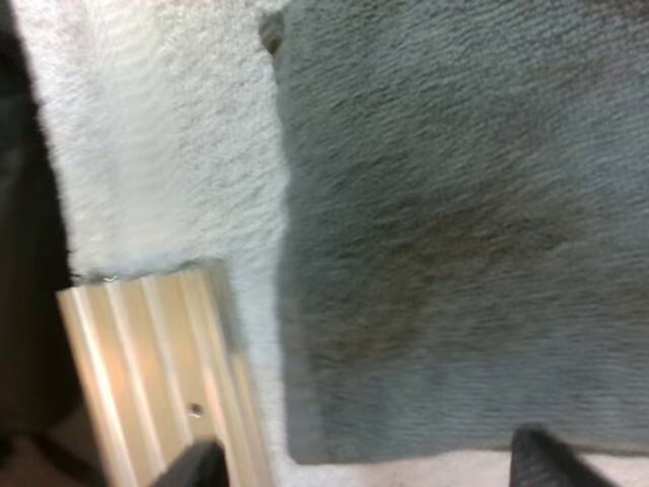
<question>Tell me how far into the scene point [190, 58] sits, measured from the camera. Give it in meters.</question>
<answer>around 0.192 meters</answer>
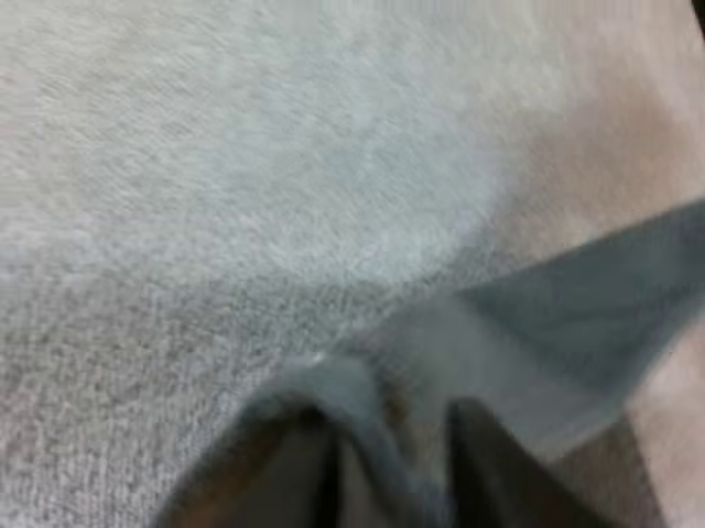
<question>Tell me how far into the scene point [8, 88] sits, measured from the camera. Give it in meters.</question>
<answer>around 0.180 meters</answer>
